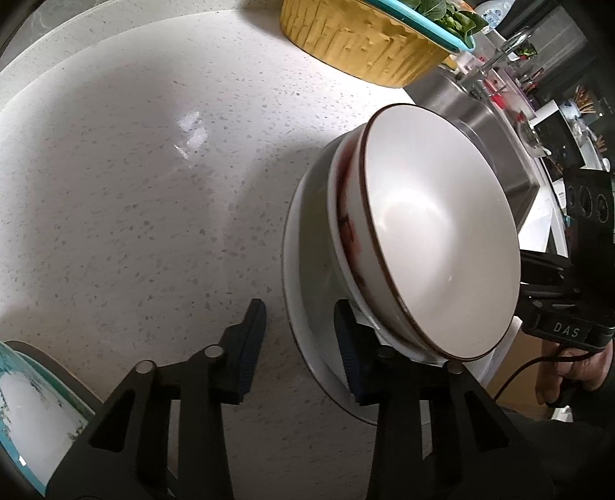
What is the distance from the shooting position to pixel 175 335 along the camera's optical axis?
3.56 inches

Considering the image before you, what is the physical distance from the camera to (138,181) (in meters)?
0.10

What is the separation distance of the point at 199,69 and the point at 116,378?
0.20 meters

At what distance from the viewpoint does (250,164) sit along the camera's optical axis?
122 millimetres

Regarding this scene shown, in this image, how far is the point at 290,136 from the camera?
0.442 feet

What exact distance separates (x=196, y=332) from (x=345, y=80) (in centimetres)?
21.5

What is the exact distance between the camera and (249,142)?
0.12m

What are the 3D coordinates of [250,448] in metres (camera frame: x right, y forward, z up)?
(-0.024, 0.085, -0.097)

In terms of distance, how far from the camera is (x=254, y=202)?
0.386ft

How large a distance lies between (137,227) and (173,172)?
3.4cm

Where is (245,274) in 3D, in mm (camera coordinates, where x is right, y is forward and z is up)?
(-25, 108, -11)

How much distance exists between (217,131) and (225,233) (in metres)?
0.06

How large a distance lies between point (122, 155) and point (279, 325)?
0.13m

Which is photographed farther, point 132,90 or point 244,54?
point 244,54

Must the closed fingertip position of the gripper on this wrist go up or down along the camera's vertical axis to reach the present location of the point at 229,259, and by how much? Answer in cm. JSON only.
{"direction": "up", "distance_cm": 3.1}

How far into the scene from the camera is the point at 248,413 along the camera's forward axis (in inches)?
3.57

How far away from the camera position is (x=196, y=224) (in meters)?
0.10

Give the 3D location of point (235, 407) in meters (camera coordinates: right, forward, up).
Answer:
(-0.029, 0.090, -0.072)

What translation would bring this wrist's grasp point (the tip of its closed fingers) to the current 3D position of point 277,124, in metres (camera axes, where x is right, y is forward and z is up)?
(-0.014, 0.003, 0.113)

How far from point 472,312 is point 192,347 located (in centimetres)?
15.5

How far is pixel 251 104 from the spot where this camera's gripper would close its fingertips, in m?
0.13

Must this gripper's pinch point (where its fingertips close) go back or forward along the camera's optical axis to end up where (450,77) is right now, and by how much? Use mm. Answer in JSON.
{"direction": "forward", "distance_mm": 263}

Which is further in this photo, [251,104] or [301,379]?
[251,104]

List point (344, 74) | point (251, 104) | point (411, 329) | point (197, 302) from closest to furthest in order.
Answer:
1. point (411, 329)
2. point (197, 302)
3. point (251, 104)
4. point (344, 74)

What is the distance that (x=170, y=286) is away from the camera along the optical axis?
0.10 m

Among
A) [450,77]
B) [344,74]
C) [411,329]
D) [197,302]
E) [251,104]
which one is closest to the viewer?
[411,329]

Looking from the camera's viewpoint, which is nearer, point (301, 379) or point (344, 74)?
point (301, 379)
